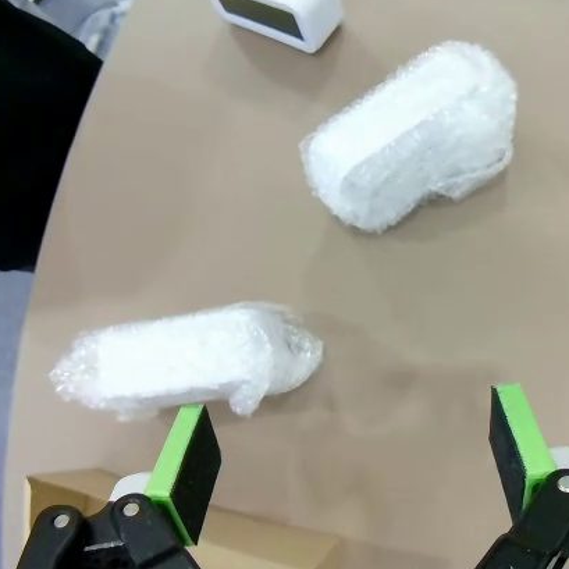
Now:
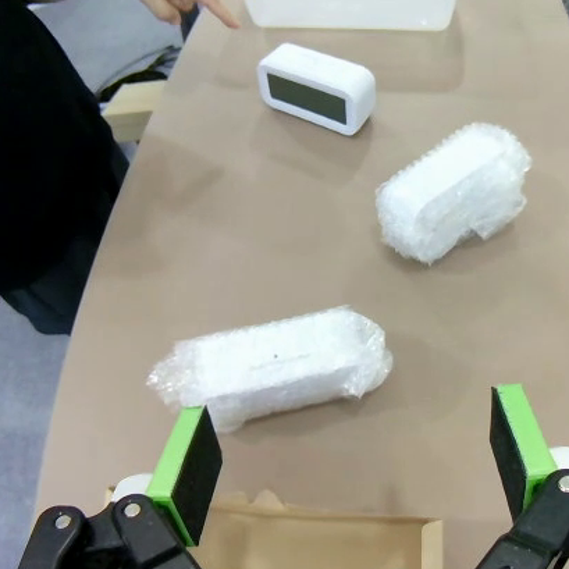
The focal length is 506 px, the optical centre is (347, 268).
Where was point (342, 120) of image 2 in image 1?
[299, 36]
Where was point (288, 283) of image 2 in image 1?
[223, 246]
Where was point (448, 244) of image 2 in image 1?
[403, 207]
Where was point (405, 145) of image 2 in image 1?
[379, 63]
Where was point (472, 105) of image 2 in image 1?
[475, 6]
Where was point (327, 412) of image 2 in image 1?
hidden
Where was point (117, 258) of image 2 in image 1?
[68, 213]
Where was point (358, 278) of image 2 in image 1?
[298, 243]
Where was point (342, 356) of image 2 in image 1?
[228, 369]
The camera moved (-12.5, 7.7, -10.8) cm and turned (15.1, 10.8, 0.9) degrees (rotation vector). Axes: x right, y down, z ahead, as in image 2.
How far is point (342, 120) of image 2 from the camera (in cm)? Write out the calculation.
Match in image 1: (299, 36)
Lens distortion: too large to triangulate
Depth ≈ 56.1 cm
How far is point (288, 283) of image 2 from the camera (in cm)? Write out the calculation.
Match in image 1: (223, 246)
Lens distortion: small
Corrected for the turn = (223, 246) rotated by (-15.1, -10.8, -0.9) degrees = (111, 388)
Shift in x = 111 − 288 = -177 px
Pixels from centre = 111 − 347 = -236 px
Depth = (focal length × move right − pixels from centre × move ahead) / shift = (506 × (-12.5) − (-236) × (-10.8)) / (-177) = (-6325 − 2548.8) / (-177) = -8873.8 / (-177) = 50.1 cm
